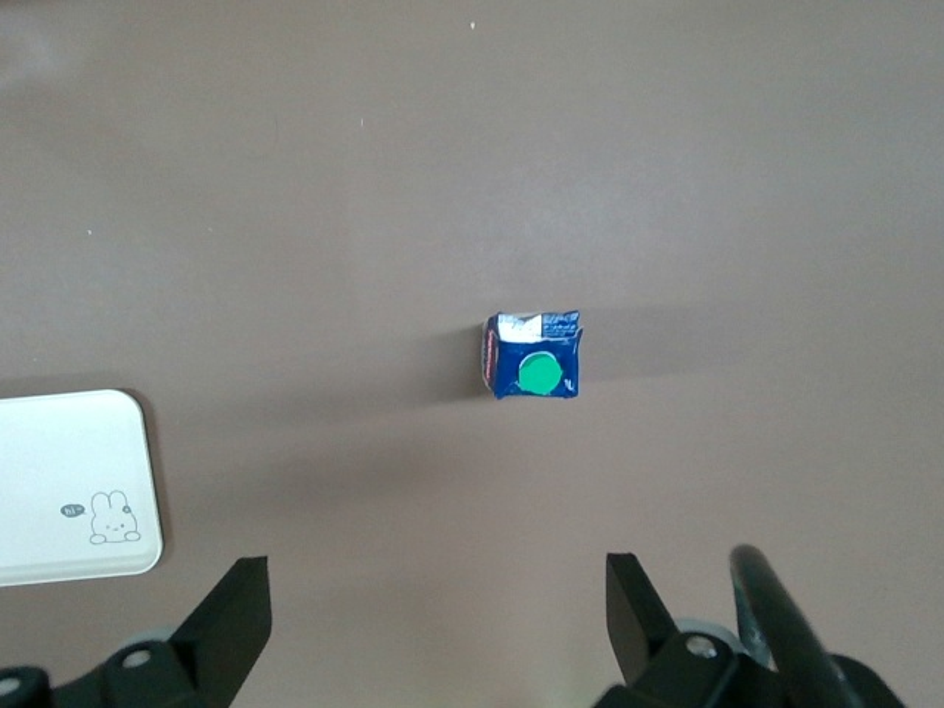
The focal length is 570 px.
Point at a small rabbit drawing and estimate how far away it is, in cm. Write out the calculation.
Position in the image: (112, 519)
Opposite edges: (111, 493), (115, 542)
Size in pixels = √((115 − 111)² + (542 − 493)²) = 49 px
Physical size ≈ 5.9 cm
Depth = focal length × physical size ÷ size in pixels = 570 × 5.9 ÷ 49 = 68.6 cm
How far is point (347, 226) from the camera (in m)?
0.628
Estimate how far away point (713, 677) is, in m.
0.096
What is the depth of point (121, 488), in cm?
65.5
